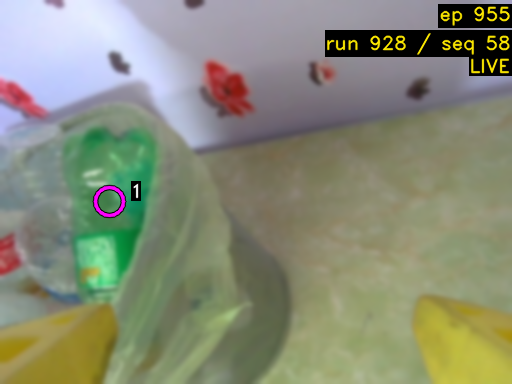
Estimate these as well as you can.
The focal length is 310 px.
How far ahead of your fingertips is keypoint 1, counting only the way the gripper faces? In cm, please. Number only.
10.8
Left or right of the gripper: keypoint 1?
left
